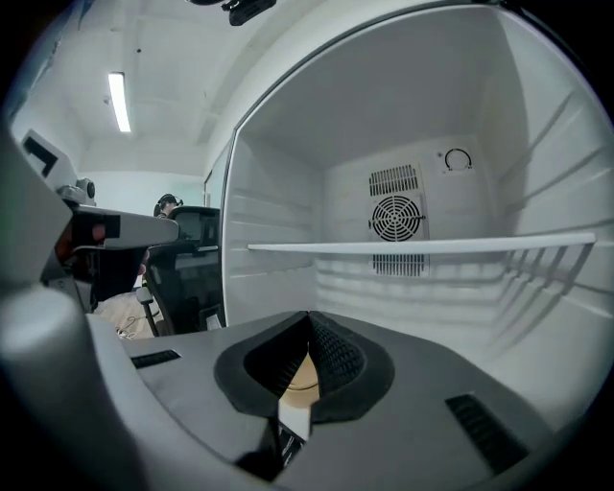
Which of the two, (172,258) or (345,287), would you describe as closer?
(345,287)

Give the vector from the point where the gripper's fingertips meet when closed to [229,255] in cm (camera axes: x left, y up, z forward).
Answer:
(10.3, 3.5, 8.5)

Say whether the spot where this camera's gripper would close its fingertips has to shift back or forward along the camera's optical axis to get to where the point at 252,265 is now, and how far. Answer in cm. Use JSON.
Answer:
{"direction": "forward", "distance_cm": 11.0}

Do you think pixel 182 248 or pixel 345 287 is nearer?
pixel 345 287

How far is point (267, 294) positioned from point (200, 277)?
1.696 feet

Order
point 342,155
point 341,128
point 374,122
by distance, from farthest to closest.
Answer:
point 342,155
point 341,128
point 374,122

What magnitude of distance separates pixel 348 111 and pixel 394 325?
0.35m

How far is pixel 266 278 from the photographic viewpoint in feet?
0.77

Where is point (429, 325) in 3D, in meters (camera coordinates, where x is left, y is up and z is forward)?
(-0.201, -0.137, 0.177)

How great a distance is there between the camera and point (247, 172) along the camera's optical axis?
8.22 inches

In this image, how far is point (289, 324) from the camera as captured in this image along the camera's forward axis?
3.39 inches

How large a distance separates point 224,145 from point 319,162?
2388 mm

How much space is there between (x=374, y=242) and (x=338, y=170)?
0.18 metres

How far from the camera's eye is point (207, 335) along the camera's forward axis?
0.06 metres

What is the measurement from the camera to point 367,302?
25.2 cm

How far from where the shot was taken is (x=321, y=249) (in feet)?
0.40

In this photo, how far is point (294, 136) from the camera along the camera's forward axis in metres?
0.21

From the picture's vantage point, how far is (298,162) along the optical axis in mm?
281

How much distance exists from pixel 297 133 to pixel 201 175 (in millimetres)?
3848

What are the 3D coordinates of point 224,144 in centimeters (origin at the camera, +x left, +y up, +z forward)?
(127.1, 151.1, 179.3)

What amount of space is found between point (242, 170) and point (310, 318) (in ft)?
0.73

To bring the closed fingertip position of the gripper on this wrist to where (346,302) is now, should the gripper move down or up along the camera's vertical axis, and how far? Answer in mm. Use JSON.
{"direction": "down", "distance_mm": 70}

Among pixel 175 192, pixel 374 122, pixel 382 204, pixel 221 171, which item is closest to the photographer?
pixel 374 122

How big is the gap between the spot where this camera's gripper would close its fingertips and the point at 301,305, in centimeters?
20.1

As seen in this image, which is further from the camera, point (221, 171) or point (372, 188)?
point (221, 171)

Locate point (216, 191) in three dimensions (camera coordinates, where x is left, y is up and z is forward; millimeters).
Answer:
(1456, 829, 2040)

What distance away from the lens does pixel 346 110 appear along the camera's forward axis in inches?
6.17
